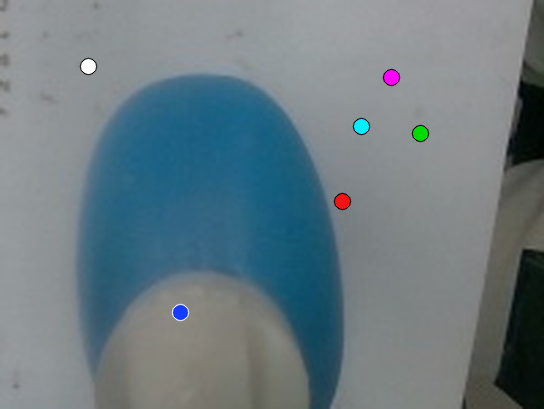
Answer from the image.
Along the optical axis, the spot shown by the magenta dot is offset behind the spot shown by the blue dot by 179 mm.
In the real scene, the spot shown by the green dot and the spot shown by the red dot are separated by 44 mm, point to point.
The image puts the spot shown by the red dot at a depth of 274 mm.
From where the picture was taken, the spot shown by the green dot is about 271 mm away.
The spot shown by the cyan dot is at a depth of 268 mm.
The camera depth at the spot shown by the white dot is 255 mm.
